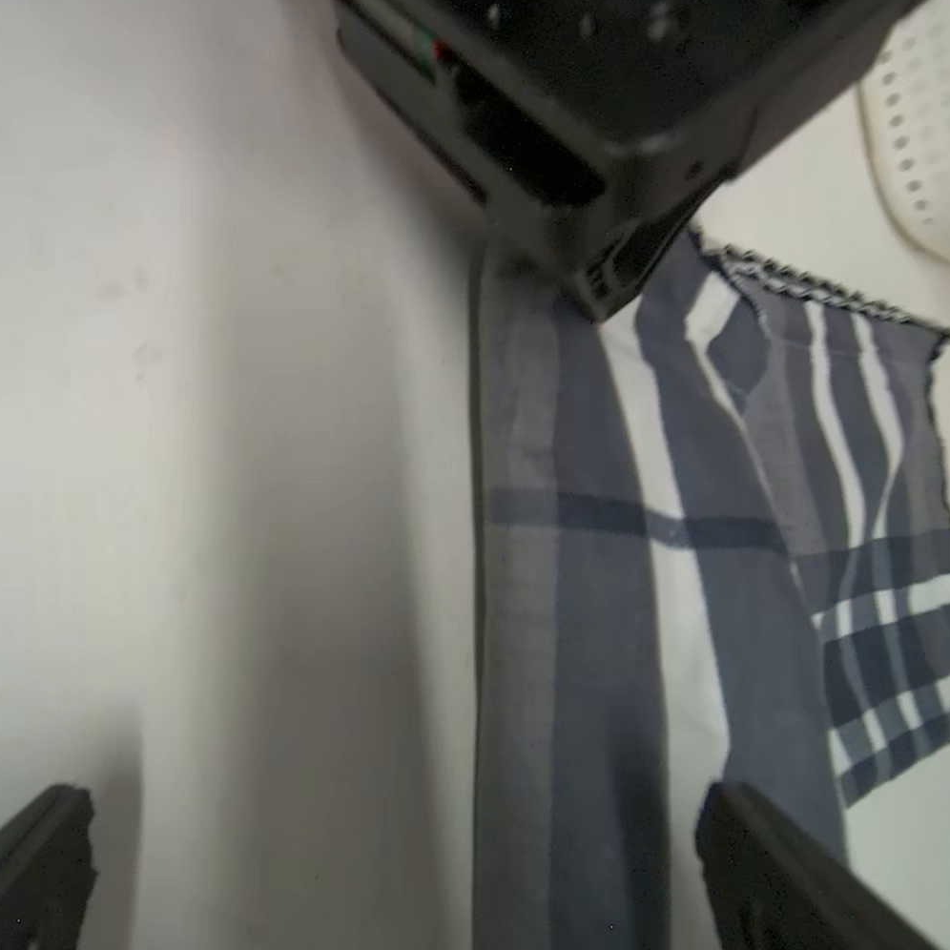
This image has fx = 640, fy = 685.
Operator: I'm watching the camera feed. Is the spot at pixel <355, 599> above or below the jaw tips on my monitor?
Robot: Above.
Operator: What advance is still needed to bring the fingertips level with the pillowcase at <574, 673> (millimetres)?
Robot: 41 millimetres.
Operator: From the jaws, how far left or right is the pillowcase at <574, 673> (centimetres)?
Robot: Right 3.8 centimetres.
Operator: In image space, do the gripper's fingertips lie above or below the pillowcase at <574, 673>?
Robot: Below.
